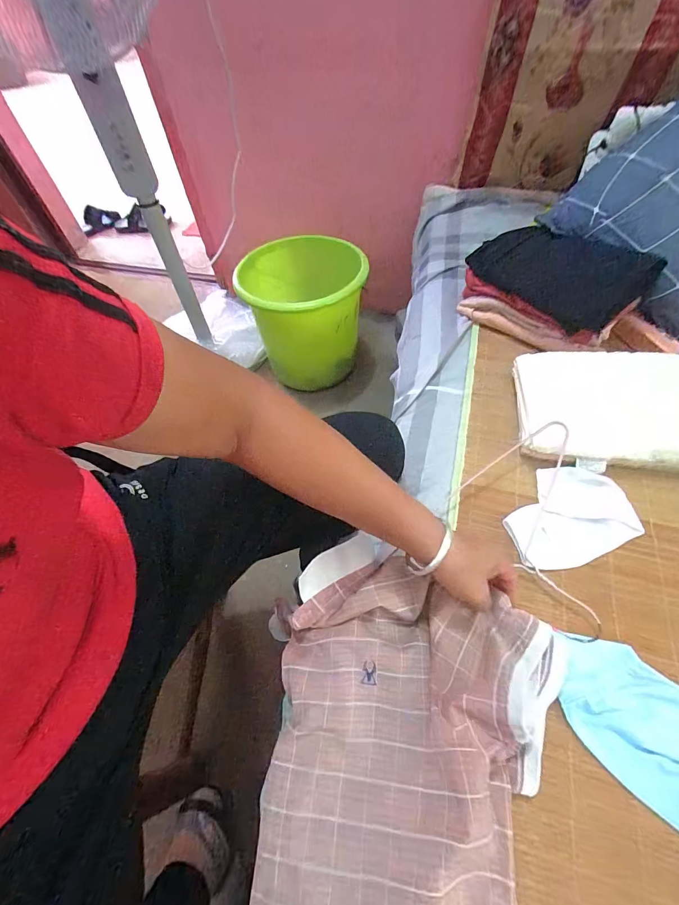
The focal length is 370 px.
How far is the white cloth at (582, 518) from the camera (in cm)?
48.8
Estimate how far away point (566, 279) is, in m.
0.589
